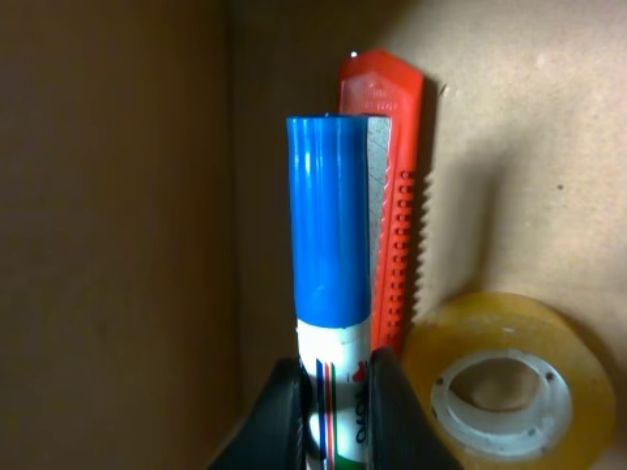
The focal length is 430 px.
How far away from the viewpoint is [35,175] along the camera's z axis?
3.01 inches

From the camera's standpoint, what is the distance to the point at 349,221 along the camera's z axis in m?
0.071

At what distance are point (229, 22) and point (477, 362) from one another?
5.09 inches

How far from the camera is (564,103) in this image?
11.0 cm

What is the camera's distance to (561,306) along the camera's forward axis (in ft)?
0.391

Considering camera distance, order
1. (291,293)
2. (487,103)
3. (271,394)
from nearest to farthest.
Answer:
(271,394), (487,103), (291,293)

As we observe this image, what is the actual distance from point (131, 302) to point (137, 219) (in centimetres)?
2.0

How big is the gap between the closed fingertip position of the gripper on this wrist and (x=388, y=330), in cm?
4.1

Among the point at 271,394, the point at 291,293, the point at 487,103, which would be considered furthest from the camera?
the point at 291,293

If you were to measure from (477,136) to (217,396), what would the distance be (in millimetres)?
117

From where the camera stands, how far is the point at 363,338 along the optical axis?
3.08 inches

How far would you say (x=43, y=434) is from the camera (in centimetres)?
8.3

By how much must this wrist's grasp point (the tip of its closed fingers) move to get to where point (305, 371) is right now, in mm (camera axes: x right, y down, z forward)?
(-5, -8, -12)

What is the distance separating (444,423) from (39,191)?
12.3 cm

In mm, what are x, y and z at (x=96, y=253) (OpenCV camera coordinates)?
(-46, 4, 91)

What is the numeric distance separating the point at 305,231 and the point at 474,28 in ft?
0.273

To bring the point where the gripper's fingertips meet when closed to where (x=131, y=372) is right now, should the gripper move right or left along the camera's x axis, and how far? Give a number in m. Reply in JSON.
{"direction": "left", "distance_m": 0.048}

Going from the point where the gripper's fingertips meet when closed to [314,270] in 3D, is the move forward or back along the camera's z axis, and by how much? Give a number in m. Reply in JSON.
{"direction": "back", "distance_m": 0.021}

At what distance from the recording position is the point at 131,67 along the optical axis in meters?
0.096

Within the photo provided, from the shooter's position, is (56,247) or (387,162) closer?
(56,247)

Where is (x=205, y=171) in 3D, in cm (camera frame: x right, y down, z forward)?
(-3.2, -1.9, 12.8)

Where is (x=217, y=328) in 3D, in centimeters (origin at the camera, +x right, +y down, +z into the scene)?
(-3.1, 3.1, 14.1)

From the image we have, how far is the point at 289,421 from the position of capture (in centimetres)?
6.4

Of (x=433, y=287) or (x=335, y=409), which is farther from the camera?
(x=433, y=287)

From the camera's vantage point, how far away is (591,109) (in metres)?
0.109

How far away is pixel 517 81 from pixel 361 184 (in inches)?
2.79

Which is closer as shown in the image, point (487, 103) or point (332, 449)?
point (332, 449)
